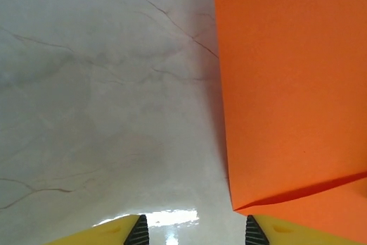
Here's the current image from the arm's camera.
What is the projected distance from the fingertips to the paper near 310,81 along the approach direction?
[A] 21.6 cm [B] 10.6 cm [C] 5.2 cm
[C]

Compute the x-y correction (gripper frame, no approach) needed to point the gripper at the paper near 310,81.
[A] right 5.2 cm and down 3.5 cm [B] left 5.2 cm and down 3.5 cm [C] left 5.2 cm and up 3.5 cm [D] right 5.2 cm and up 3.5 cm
[D]

